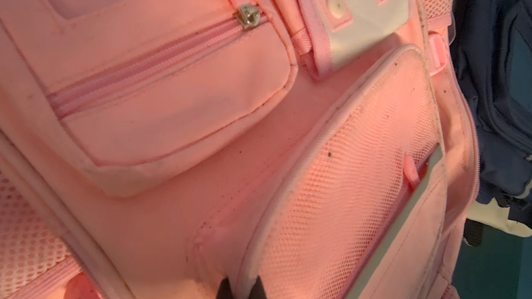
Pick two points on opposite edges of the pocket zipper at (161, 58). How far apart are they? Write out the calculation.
True size ~ 9.0 cm
Endpoints: (53, 108), (260, 13)
Apparent size = sqrt((260 - 53)**2 + (108 - 13)**2) = 228 px
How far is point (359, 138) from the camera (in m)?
0.130
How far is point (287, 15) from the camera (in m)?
0.127
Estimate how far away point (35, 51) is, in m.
0.086
